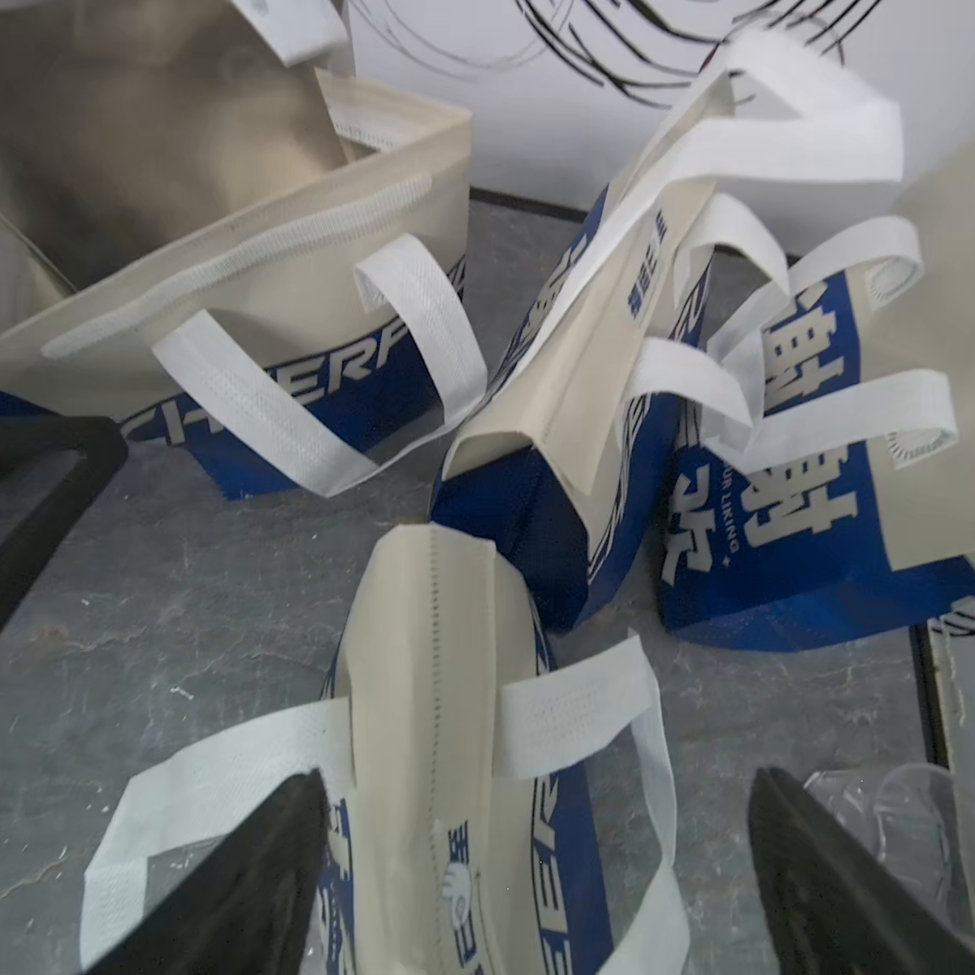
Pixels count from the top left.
<question>Check whether the white handle at 400,279 sits less than 20 inches away from the jaw tips.</question>
<answer>Yes</answer>
<question>How far in the gripper's pointing direction does the bag at 834,546 lie beyond the fingertips? A rough figure will do.</question>
<answer>6 inches</answer>
<question>How far left/right must the TCP travel to sit in line with the bag at 834,546? A rough figure will do.</question>
<answer>Right: 6 inches</answer>
